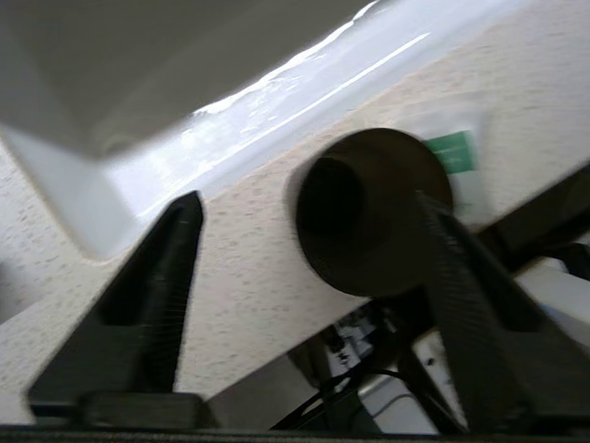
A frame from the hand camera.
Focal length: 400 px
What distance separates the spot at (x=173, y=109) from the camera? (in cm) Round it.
40 centimeters.

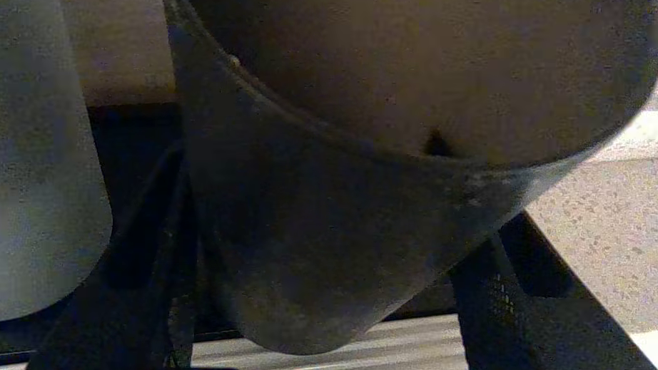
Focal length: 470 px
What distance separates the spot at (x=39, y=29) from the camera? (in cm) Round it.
9 centimeters.

